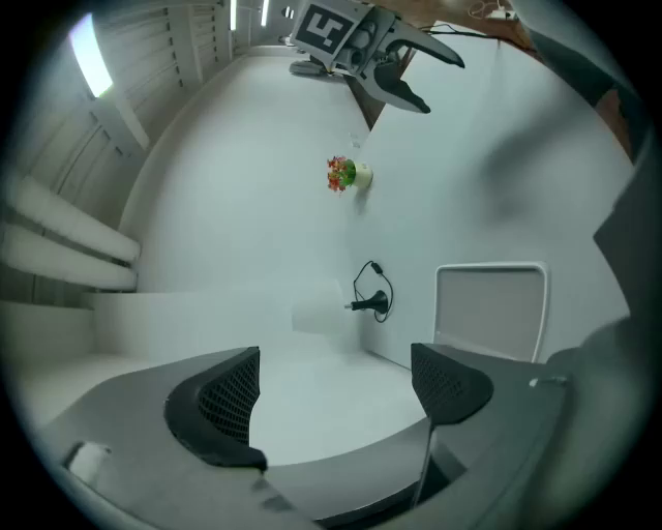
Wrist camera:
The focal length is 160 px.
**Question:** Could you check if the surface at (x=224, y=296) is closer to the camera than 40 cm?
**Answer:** no

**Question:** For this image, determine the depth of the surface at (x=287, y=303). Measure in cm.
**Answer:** approximately 78.5 cm

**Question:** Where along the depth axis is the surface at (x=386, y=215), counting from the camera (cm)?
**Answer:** approximately 57.9 cm

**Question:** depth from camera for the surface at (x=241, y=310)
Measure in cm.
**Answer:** approximately 71.8 cm

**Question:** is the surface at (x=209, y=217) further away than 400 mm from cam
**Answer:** yes

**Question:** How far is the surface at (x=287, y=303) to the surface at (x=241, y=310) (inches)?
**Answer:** approximately 9.4 in

